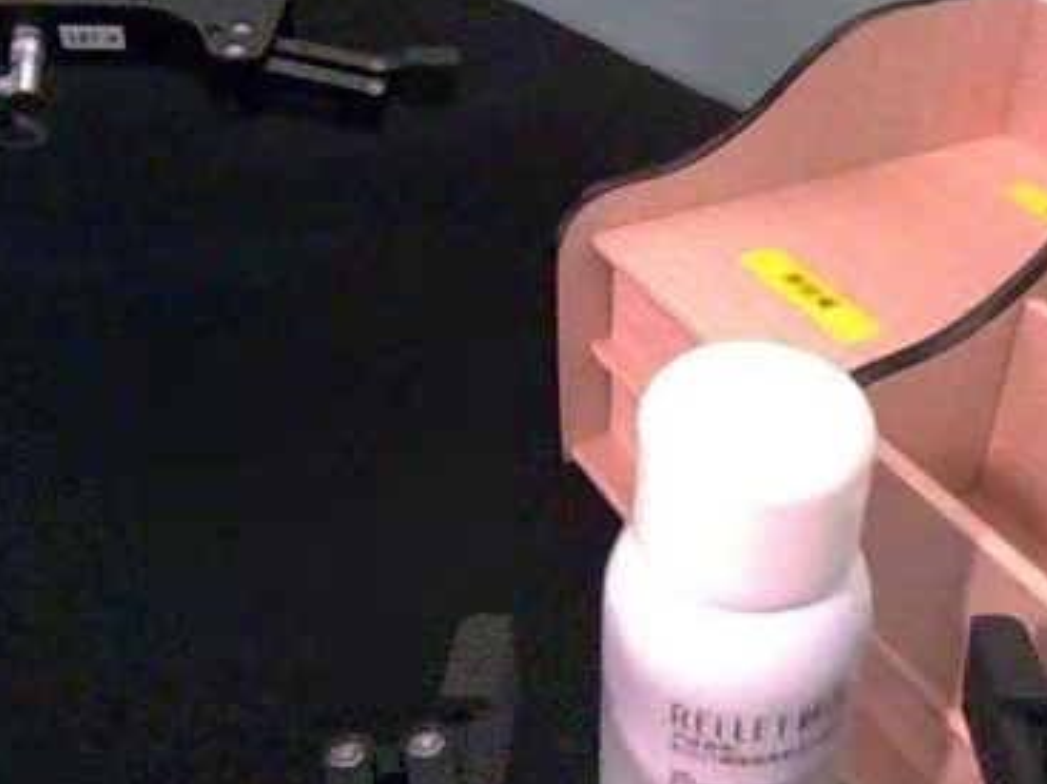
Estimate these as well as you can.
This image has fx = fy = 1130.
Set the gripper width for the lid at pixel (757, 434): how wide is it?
32mm

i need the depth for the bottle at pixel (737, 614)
163mm

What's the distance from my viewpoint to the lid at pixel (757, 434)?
156mm

